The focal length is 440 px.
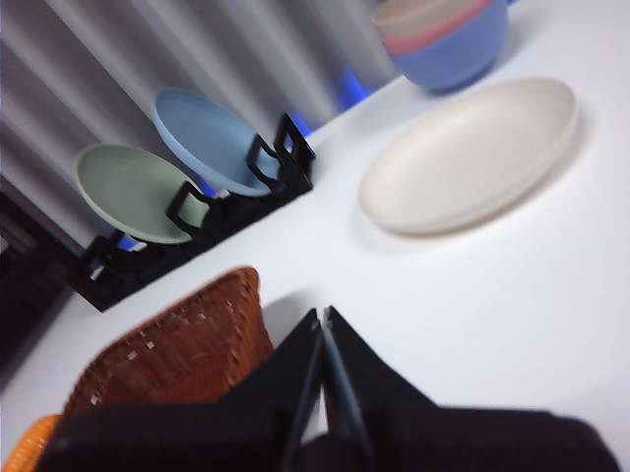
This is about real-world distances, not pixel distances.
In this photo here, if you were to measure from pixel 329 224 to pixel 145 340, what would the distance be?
221 millimetres

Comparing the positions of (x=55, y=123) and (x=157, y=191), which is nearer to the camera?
(x=157, y=191)

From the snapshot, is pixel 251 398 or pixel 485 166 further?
pixel 485 166

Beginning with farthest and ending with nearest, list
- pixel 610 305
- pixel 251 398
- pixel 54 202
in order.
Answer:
1. pixel 54 202
2. pixel 610 305
3. pixel 251 398

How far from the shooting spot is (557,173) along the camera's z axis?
346 millimetres

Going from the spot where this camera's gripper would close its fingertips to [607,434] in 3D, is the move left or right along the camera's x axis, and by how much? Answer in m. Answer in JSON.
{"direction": "right", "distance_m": 0.129}

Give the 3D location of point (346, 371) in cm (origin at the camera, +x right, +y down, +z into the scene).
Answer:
(0.5, 2.8, 9.2)

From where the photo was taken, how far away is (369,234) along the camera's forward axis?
0.436 m

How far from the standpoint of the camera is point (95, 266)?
75.5 centimetres

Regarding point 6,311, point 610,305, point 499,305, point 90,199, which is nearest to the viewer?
point 610,305

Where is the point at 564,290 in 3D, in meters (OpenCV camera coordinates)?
(0.144, 0.033, 0.266)

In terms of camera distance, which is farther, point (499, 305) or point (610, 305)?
point (499, 305)

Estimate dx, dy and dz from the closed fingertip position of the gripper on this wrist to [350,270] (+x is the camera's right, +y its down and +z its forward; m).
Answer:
(0.026, 0.007, 0.274)

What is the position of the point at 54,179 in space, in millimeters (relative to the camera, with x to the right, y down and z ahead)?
(-490, -101, 815)

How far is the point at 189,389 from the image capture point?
1.287 feet

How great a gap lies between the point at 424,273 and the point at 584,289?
113 mm

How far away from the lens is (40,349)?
0.753 metres

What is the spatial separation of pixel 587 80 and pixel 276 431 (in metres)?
0.471

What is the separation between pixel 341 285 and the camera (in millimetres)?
399

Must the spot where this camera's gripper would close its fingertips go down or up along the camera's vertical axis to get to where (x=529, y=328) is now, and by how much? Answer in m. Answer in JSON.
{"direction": "down", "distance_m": 0.029}

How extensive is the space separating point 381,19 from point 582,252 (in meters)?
0.420

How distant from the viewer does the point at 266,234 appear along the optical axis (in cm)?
57.9

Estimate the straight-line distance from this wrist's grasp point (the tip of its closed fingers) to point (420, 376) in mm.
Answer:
169

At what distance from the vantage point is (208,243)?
0.649 metres

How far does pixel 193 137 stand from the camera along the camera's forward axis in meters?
0.597

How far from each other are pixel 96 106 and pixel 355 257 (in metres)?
0.586

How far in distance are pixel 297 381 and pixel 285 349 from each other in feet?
0.046
